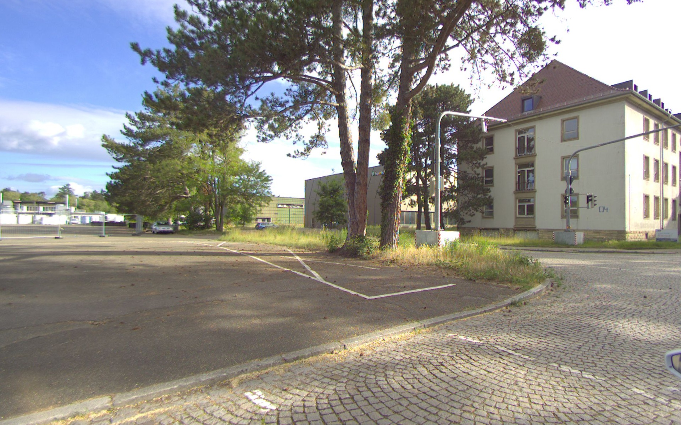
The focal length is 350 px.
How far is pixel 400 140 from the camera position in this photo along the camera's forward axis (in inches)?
531

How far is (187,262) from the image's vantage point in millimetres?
10092

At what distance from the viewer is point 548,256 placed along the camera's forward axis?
15.0 m

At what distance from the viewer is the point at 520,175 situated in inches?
1510

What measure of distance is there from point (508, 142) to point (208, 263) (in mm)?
35982

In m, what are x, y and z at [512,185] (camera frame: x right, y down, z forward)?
(17.99, -3.04, 37.14)

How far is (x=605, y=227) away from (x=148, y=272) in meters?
35.0

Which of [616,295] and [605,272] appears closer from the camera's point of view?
[616,295]

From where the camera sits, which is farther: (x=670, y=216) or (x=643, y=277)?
(x=670, y=216)

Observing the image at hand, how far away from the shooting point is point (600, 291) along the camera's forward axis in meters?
7.67

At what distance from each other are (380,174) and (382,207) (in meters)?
1.28

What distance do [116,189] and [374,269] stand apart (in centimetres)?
4054

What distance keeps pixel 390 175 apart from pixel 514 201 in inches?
1128

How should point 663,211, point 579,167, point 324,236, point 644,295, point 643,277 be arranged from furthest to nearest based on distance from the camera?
point 663,211
point 579,167
point 324,236
point 643,277
point 644,295

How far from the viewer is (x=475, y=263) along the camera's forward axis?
9.68 metres

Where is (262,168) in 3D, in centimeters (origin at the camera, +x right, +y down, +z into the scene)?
(-910, -508, 3952)

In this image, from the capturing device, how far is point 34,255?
423 inches

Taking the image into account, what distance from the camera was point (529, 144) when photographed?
39.5 metres

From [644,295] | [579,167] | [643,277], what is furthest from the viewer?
[579,167]

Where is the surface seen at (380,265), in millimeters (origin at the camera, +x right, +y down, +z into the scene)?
(1119, 1453, 10554)

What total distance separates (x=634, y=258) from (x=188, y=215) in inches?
1514

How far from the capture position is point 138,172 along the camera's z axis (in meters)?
38.8

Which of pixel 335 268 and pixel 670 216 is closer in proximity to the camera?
pixel 335 268
